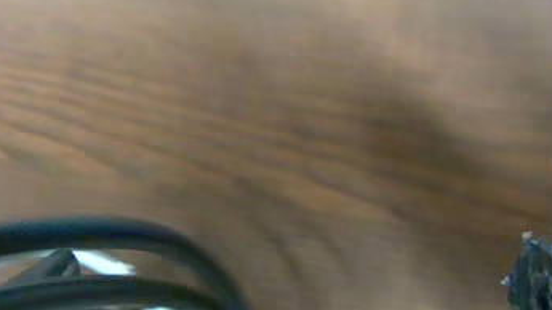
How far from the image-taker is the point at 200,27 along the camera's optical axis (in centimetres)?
37.5

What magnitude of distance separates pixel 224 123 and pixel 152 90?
0.062 metres

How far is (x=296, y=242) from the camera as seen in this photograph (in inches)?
11.69

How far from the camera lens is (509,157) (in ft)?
0.958

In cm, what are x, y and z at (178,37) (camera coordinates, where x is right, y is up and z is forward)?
(-7.1, 8.6, 37.5)

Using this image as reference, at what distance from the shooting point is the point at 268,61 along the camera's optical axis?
351 mm

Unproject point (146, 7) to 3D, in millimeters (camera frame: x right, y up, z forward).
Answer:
(-100, 115, 394)

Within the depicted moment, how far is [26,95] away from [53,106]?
0.028 m

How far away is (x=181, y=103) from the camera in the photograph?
35.1 centimetres

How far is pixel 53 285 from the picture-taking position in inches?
3.28

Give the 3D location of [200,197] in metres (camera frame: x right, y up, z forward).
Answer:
(-0.046, -0.025, 0.320)

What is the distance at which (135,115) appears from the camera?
1.161 ft

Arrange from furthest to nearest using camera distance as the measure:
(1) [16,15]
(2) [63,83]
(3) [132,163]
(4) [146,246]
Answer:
1. (1) [16,15]
2. (2) [63,83]
3. (3) [132,163]
4. (4) [146,246]

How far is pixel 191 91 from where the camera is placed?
35.3 centimetres

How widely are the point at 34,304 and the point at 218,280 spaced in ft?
0.737

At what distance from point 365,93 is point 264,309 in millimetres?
142

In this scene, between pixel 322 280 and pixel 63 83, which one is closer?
pixel 322 280

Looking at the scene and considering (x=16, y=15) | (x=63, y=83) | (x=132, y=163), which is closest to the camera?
(x=132, y=163)

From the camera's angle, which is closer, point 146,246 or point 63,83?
point 146,246

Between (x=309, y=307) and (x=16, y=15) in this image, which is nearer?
(x=309, y=307)

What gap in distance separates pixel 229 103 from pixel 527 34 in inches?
7.72

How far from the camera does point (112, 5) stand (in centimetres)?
40.2

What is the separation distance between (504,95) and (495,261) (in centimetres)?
10.0
